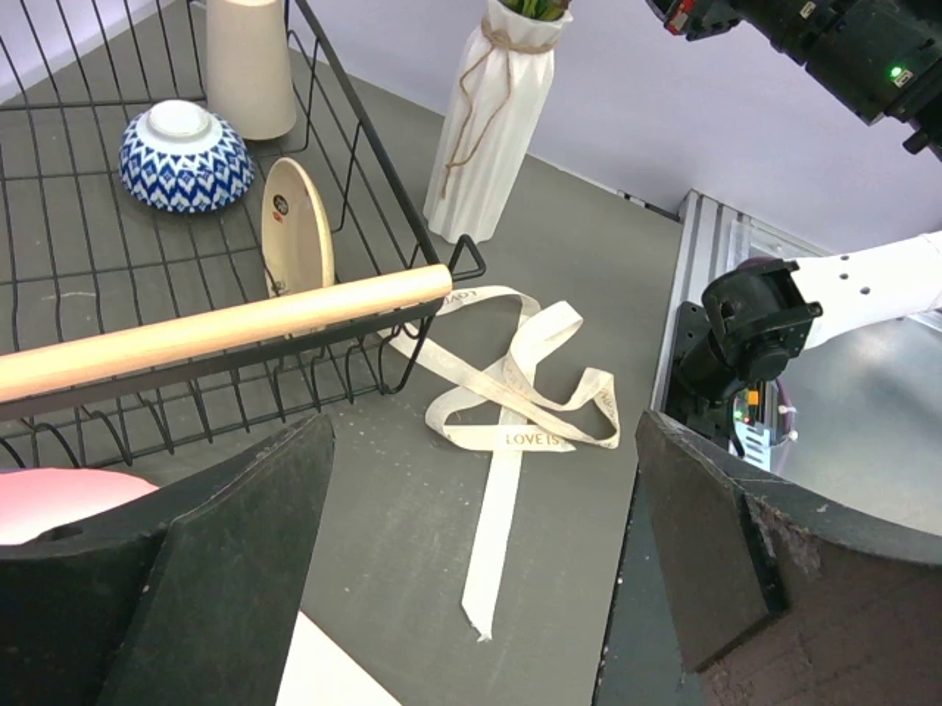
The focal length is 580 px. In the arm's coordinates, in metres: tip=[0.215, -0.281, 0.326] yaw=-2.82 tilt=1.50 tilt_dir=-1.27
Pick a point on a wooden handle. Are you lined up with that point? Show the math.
Wooden handle: pixel (69, 364)
Spot straight below the gripper: (384, 637)
Offset right in the picture ≈ -0.157 m
Offset up in the picture ≈ 0.065 m
Picture right, in the arm's axes = (cos(yaw), sin(yaw)) = (cos(-2.82), sin(-2.82)) = (-0.949, -0.316)
Picture up, in the arm's axes = (-sin(yaw), cos(yaw)) = (0.316, -0.949)
Move = offset right × picture right + offset up × picture up = -0.157 × (-0.949, -0.316) + 0.065 × (0.316, -0.949) = (0.170, -0.012) m
Goal = tip + move = (0.215, -0.281) + (0.170, -0.012) = (0.385, -0.293) m
Distance to move = √(0.170² + (-0.012)²) = 0.170 m
Lined up (within 0.02 m)? 0.170 ≥ 0.02, so no
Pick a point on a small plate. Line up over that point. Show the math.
Small plate: pixel (296, 228)
Spot straight below the gripper: (384, 637)
Offset right in the picture ≈ -0.108 m
Offset up in the picture ≈ 0.284 m
Picture right, in the arm's axes = (cos(yaw), sin(yaw)) = (cos(-2.82), sin(-2.82)) = (-0.949, -0.316)
Picture up, in the arm's axes = (-sin(yaw), cos(yaw)) = (0.316, -0.949)
Move = offset right × picture right + offset up × picture up = -0.108 × (-0.949, -0.316) + 0.284 × (0.316, -0.949) = (0.192, -0.235) m
Goal = tip + move = (0.215, -0.281) + (0.192, -0.235) = (0.407, -0.516) m
Distance to move = √(0.192² + (-0.235)²) = 0.303 m
Lined up to begin with (within 0.02 m)? 0.303 ≥ 0.02, so no
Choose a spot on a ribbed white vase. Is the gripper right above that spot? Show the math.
Ribbed white vase: pixel (502, 84)
Spot straight below the gripper: (384, 637)
Offset right in the picture ≈ 0.039 m
Offset up in the picture ≈ 0.374 m
Picture right, in the arm's axes = (cos(yaw), sin(yaw)) = (cos(-2.82), sin(-2.82)) = (-0.949, -0.316)
Picture up, in the arm's axes = (-sin(yaw), cos(yaw)) = (0.316, -0.949)
Move = offset right × picture right + offset up × picture up = 0.039 × (-0.949, -0.316) + 0.374 × (0.316, -0.949) = (0.081, -0.367) m
Goal = tip + move = (0.215, -0.281) + (0.081, -0.367) = (0.296, -0.648) m
Distance to move = √(0.081² + (-0.367)²) = 0.376 m
Lined up (within 0.02 m)? 0.376 ≥ 0.02, so no
